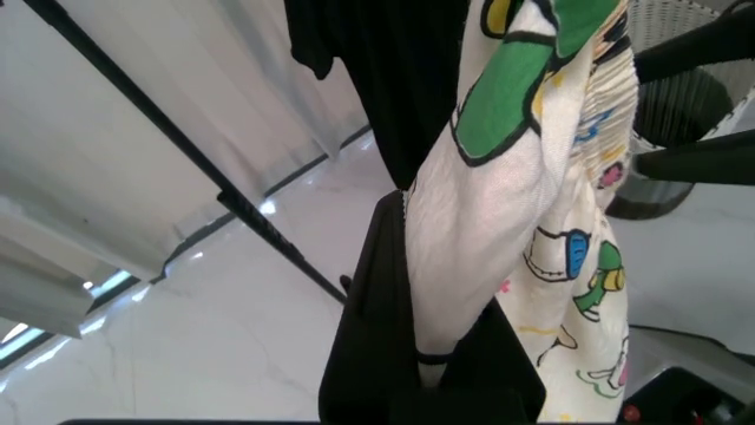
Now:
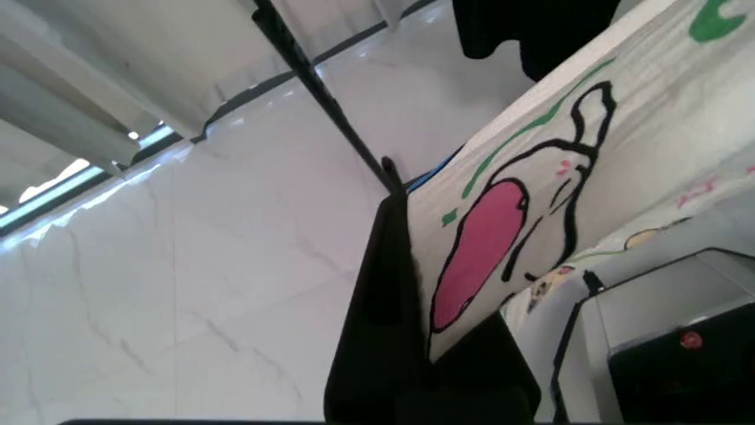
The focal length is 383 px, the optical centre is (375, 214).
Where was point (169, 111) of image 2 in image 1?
[127, 258]
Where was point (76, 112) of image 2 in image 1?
[28, 272]
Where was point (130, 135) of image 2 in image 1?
[85, 285]
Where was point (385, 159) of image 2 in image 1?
[343, 278]
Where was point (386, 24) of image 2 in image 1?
[327, 155]
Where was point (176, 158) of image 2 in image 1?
[134, 300]
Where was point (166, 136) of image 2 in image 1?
[123, 280]
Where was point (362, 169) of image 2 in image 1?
[320, 291]
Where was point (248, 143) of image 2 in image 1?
[208, 277]
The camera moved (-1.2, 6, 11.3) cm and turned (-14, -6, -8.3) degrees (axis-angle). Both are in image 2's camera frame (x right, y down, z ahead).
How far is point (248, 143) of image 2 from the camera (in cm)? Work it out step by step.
Match in image 1: (208, 277)
Lens distortion: small
Corrected for the turn = (208, 277) rotated by (14, 6, 8.3) degrees = (254, 162)
Disparity in y = 162 - 143 = 19 px
Pixels from centre = 162 - 214 = -52 px
Depth = (focal length · move down - pixels from centre · move ahead) / disparity = (383 · 6 - (-52) · 11.3) / 19 = (2298 - (-587.6)) / 19 = 2885.6 / 19 = 151.9 cm
